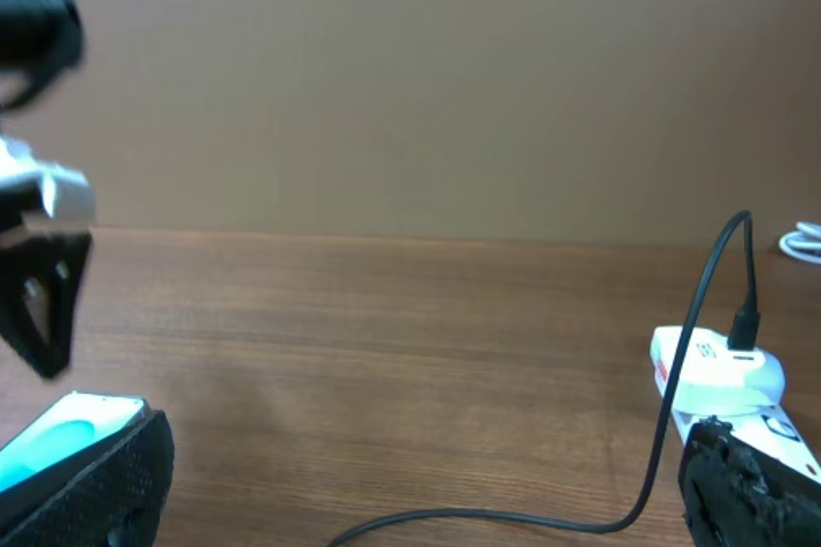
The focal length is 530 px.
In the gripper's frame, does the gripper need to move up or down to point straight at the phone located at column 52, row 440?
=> In the gripper frame, pointing straight at the phone located at column 52, row 440 requires the gripper to move down.
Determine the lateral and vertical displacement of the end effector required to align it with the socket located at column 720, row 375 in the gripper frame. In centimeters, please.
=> Move 18 centimetres to the right and 13 centimetres down.
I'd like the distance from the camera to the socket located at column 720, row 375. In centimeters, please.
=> Approximately 32 centimetres.
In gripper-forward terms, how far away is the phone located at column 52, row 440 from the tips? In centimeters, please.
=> Approx. 19 centimetres.
